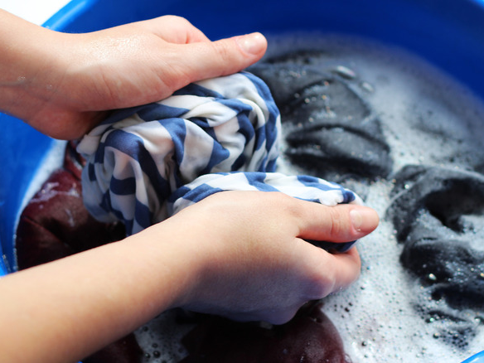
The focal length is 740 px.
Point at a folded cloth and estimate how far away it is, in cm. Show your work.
Position in the image: (189, 154)
Edge pixels: (84, 169), (350, 191)
Size in the image = √((350 − 84)² + (191 − 169)²) = 267 px
True size ≈ 20.0 cm
Depth = focal length × true size / size in the image = 740 × 20.0 / 267 = 55.4 cm
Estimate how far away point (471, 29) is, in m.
0.692
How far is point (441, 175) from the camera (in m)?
0.678
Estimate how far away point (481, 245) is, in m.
0.650
